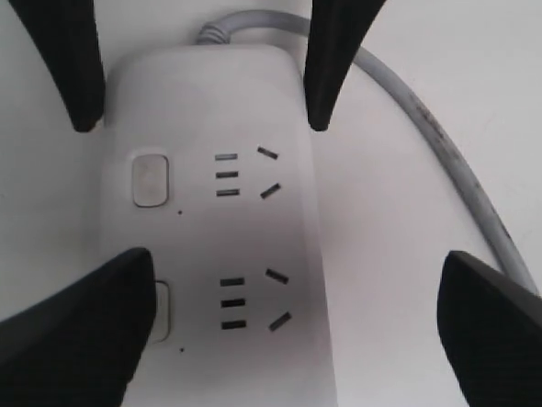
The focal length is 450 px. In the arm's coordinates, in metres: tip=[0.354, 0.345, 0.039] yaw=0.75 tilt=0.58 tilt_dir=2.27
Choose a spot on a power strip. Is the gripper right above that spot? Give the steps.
Power strip: at (208, 187)
Where the gripper would land: (292, 301)
Offset right in the image ≈ -0.030 m
Offset up in the image ≈ 0.037 m
Image right, in the arm's axes = (cos(yaw), sin(yaw)) = (cos(0.75), sin(0.75)) = (0.732, 0.682)
Image up, in the arm's axes = (-sin(yaw), cos(yaw)) = (-0.682, 0.732)
Move = offset right × image right + offset up × image up = -0.030 × (0.732, 0.682) + 0.037 × (-0.682, 0.732) = (-0.047, 0.007) m
Goal = tip + move = (0.354, 0.345) + (-0.047, 0.007) = (0.307, 0.352) m
Length of the move = √((-0.047)² + 0.007²) = 0.048 m
Lined up (within 0.02 m)? 0.048 ≥ 0.02, so no
